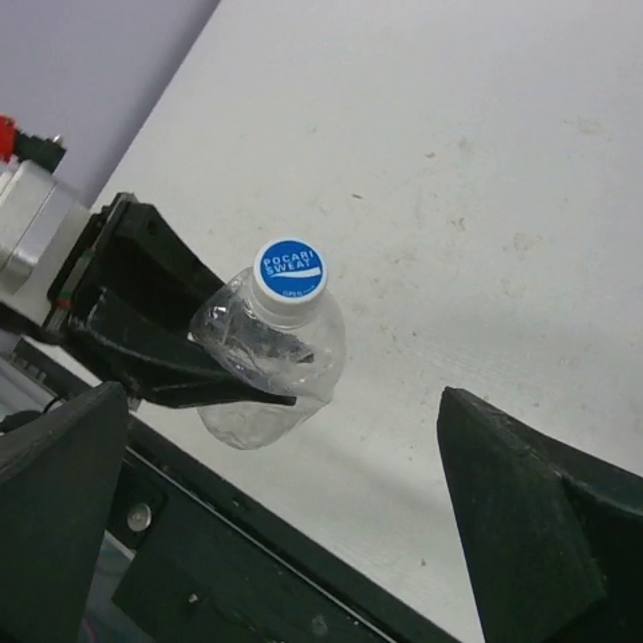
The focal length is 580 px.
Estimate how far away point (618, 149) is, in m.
0.565
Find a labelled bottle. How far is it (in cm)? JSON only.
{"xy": [265, 324], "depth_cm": 24.2}
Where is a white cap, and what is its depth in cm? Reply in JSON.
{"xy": [290, 268], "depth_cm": 22.0}
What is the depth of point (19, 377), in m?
0.793
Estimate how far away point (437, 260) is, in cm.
60.2
